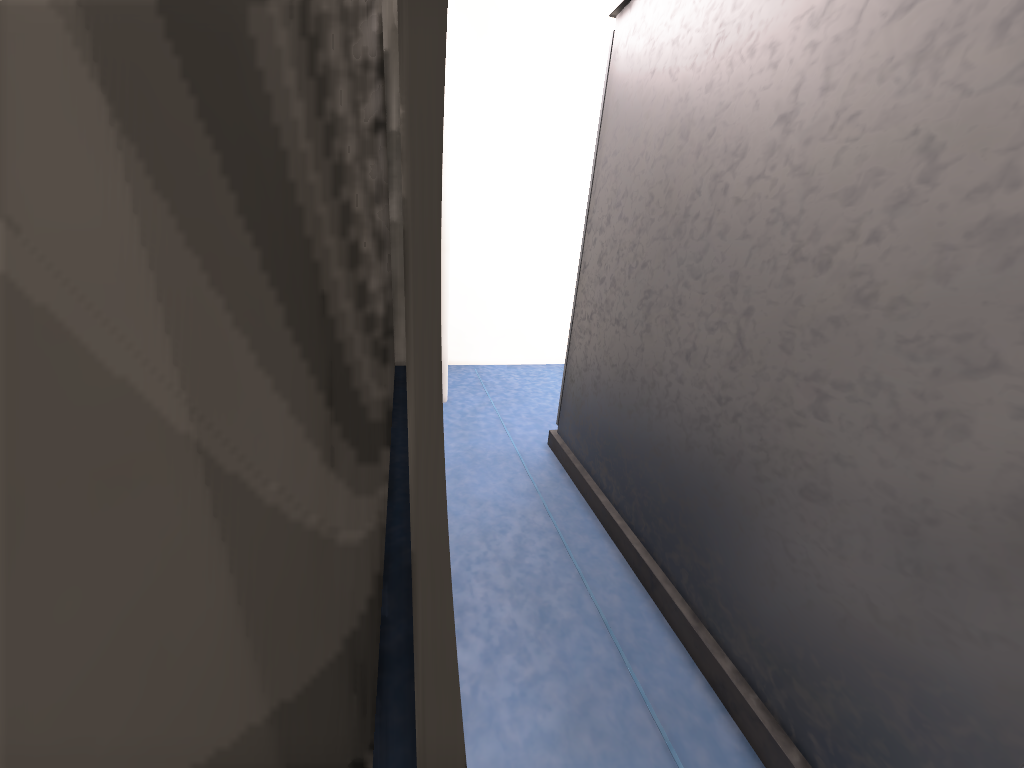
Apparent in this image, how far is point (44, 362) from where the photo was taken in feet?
0.273

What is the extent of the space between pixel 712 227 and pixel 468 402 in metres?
1.625

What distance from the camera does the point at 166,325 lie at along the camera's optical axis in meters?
0.126

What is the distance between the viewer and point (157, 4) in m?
0.126

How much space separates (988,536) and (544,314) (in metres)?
2.561

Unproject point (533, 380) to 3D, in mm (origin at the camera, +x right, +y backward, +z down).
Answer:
(156, -2680, -25)

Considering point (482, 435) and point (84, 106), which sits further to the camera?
point (482, 435)

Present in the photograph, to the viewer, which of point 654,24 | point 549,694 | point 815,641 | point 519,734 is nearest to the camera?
point 815,641

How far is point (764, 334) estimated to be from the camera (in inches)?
29.57

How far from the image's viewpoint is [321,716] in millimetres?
323

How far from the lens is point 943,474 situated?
1.656ft

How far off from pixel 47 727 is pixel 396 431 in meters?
1.836

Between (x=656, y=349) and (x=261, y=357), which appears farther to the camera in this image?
(x=656, y=349)

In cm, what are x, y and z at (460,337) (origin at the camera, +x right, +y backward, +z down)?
(-38.8, -278.6, -35.0)

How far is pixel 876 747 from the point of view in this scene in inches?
23.05

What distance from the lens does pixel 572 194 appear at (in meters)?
2.613

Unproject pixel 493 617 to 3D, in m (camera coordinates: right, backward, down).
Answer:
(-0.049, -0.986, 0.623)

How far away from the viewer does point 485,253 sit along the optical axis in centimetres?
260.7

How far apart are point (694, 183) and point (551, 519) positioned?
44.31 inches

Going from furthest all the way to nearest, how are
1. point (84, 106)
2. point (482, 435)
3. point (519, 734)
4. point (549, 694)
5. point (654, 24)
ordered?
point (482, 435), point (654, 24), point (549, 694), point (519, 734), point (84, 106)

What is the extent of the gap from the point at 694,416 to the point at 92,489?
1.021m

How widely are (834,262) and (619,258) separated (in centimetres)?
68.4

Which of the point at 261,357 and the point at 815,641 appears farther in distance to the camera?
the point at 815,641
